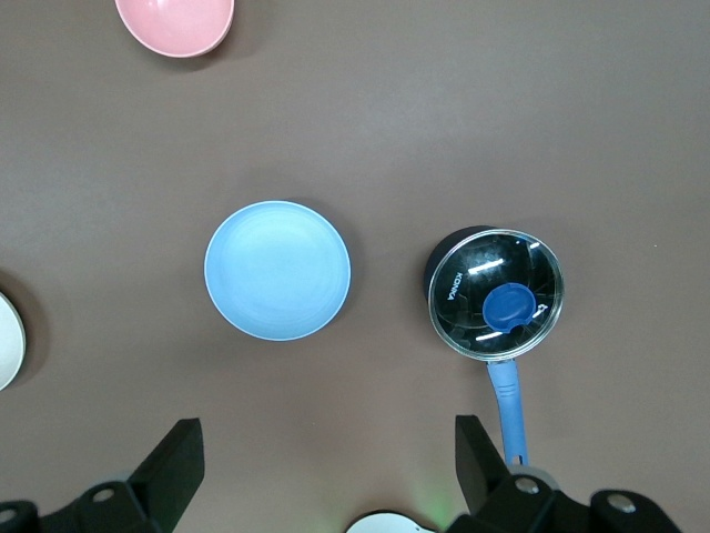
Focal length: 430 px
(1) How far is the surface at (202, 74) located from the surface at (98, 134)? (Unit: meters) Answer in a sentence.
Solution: The distance is about 0.164 metres.
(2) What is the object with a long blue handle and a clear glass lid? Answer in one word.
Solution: Pan
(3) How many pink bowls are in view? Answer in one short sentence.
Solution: There is one pink bowl.
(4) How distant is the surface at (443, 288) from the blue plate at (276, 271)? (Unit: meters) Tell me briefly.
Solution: Straight line: 0.238 metres.
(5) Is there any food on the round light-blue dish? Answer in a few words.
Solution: No, it's empty.
